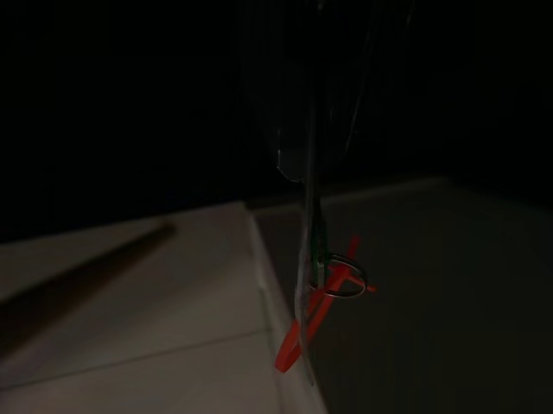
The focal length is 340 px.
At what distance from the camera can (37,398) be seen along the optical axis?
0.813 meters

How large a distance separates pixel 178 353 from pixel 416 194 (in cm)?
66.5

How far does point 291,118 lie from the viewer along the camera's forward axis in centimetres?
7.2

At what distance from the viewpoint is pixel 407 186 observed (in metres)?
0.773

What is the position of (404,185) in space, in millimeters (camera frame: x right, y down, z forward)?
(290, -63, 778)

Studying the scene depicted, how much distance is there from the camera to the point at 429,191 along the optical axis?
74.6 centimetres

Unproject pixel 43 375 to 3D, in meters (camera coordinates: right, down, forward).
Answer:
(-0.554, 0.386, 0.810)

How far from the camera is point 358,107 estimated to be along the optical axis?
0.229 feet

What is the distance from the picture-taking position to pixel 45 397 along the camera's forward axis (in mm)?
813

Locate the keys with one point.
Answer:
[333,280]

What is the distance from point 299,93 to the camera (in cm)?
6.8

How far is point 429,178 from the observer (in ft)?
2.607
